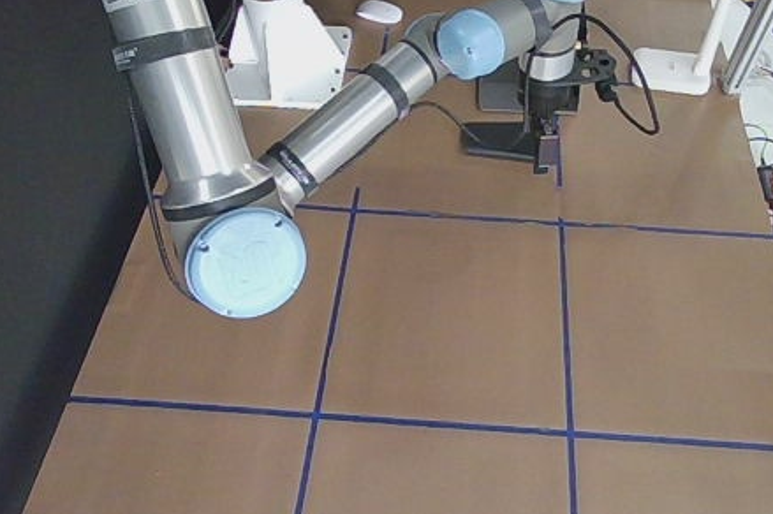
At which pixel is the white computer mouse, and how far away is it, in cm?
(375, 9), 158.0 cm
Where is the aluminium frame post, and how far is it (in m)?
(733, 80), 1.412 m
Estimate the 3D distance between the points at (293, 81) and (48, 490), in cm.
89.2
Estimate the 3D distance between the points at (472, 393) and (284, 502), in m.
0.326
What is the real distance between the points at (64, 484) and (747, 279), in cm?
116.6
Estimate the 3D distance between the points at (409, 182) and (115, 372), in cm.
62.0
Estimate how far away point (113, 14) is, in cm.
58.8
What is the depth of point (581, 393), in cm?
104.8
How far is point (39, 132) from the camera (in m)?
1.032
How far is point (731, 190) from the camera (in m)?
1.287
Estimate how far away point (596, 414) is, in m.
1.024
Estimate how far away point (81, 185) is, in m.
1.200
